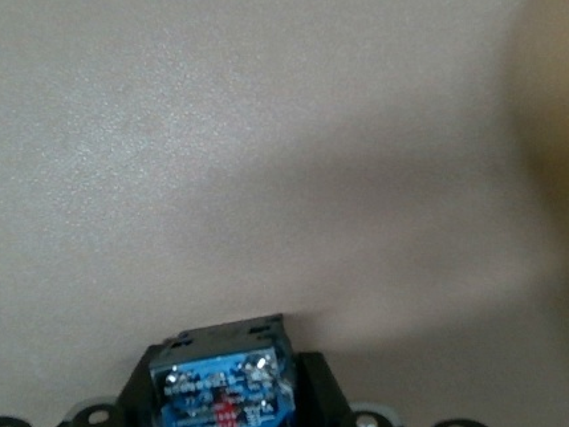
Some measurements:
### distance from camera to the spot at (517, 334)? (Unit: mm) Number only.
148

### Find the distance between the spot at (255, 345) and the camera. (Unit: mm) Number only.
135

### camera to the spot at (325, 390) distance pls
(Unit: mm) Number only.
133

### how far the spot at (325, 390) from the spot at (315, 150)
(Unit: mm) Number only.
66

